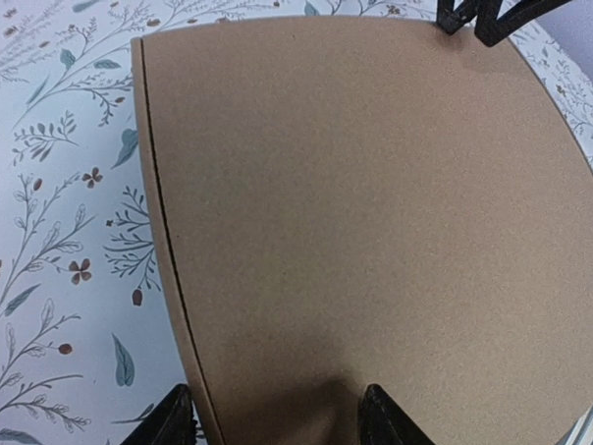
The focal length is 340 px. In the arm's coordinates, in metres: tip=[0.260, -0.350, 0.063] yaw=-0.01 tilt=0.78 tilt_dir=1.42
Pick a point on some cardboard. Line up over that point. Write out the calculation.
Cardboard: pixel (370, 184)
Where the gripper would land: (278, 403)
Error right in the picture ≈ 0.033 m
Error up in the picture ≈ 0.074 m
Picture right, in the arm's axes = (cos(yaw), sin(yaw)) = (cos(-0.01), sin(-0.01)) = (1.000, -0.010)
Picture up, in the arm's axes = (-sin(yaw), cos(yaw)) = (0.010, 1.000)
Move = error right * picture right + error up * picture up = 0.033 * (1.000, -0.010) + 0.074 * (0.010, 1.000) = (0.034, 0.074) m
Goal = tip + move = (0.260, -0.350) + (0.034, 0.074) = (0.294, -0.276) m
Distance to move = sqrt(0.034^2 + 0.074^2) = 0.081 m
Lined up already (within 0.02 m)? 0.081 >= 0.02, so no
